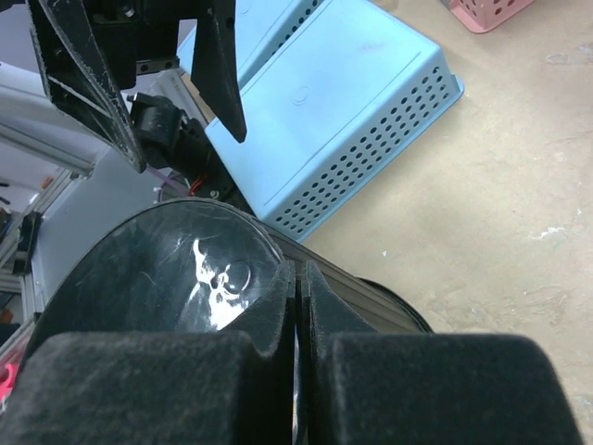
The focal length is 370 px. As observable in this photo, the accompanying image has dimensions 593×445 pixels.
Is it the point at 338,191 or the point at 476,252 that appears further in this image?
the point at 338,191

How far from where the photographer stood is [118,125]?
218 mm

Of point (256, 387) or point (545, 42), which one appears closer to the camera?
point (256, 387)

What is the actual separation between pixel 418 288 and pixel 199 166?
1.263ft

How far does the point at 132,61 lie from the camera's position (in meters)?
0.254

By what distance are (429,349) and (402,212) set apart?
0.406 m

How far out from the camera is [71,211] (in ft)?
2.739

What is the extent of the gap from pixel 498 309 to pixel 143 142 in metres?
0.473

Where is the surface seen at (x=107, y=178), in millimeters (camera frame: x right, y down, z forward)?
(-429, -107, 792)

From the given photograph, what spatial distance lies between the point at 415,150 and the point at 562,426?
437 millimetres

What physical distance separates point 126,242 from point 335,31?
371mm

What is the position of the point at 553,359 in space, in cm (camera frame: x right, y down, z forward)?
(22.1, 11.6, 31.6)

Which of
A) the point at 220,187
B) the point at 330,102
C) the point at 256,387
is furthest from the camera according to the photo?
the point at 220,187

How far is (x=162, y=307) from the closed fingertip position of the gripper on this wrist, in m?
0.088

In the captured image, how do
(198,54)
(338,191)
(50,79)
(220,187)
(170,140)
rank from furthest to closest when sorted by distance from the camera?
(220,187) > (170,140) > (338,191) > (198,54) > (50,79)

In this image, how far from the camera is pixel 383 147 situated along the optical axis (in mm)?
431

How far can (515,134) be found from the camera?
1.258ft

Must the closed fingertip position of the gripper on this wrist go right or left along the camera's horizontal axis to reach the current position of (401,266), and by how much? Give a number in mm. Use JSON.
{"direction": "right", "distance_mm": 112}

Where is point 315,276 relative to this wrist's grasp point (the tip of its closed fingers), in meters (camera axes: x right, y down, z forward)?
(0.005, 0.000, -0.030)

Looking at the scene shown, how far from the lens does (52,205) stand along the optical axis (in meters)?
0.895

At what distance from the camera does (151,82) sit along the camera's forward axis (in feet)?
2.577

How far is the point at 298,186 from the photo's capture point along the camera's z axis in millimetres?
409

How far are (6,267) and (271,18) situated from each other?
974mm

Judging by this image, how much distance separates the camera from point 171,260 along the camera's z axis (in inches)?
7.60

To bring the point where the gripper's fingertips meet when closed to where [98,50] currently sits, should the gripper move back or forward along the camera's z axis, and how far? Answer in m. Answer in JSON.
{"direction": "forward", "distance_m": 0.054}

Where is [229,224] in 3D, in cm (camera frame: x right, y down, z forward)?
(-3.6, -0.1, 18.0)
